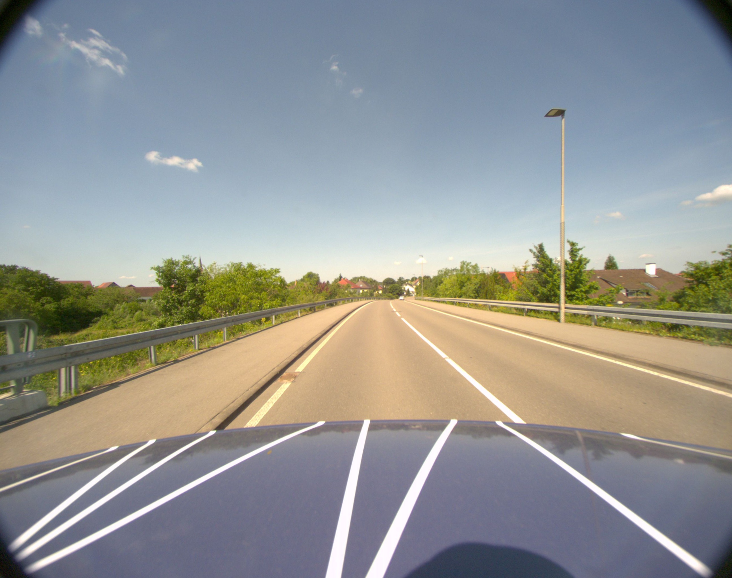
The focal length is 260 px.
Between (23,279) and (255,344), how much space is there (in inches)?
3729

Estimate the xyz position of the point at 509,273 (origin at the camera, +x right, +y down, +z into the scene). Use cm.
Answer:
(2771, -354, 4999)

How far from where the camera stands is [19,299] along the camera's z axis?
2088 inches

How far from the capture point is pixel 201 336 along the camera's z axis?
6.43 meters

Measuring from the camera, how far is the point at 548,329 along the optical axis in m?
9.18

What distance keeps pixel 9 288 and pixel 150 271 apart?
224 feet

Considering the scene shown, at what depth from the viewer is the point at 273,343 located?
800 cm

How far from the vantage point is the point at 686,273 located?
30.7ft

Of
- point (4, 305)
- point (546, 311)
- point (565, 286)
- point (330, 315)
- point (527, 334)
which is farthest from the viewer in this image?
point (4, 305)

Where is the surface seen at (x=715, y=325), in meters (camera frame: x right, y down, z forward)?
(7.55, 0.72, 5.57)

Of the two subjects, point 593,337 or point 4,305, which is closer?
point 593,337

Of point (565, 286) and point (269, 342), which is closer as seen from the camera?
point (269, 342)

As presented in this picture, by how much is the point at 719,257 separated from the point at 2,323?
4312 inches

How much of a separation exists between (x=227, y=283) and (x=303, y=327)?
7.14 metres

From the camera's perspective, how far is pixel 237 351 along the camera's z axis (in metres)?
7.00

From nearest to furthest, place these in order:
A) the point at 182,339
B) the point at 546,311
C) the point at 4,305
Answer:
1. the point at 182,339
2. the point at 546,311
3. the point at 4,305

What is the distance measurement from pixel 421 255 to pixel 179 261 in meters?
37.0

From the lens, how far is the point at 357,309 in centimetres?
2294

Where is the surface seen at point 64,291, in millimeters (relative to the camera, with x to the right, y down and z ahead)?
(-76855, 46, 65199)

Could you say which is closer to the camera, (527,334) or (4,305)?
(527,334)

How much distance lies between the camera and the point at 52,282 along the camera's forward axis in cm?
6333

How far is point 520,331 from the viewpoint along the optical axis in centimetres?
905

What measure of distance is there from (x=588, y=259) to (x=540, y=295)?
3.13 m
